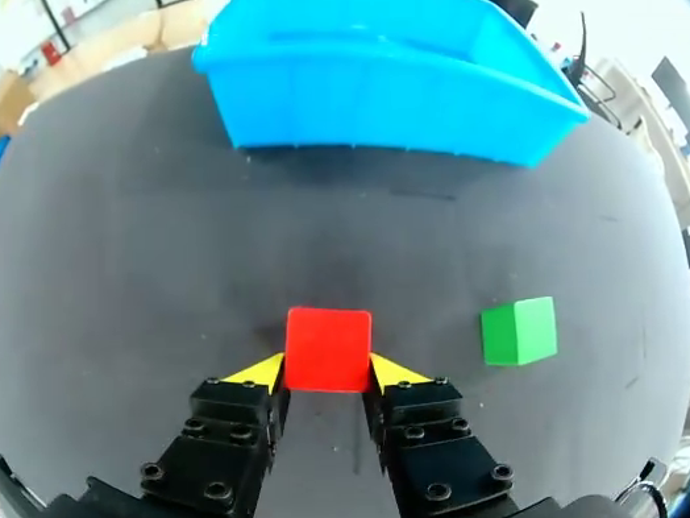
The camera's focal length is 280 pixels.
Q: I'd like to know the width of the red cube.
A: 0.032 meters
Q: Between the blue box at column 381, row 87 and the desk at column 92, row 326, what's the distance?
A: 0.204 meters
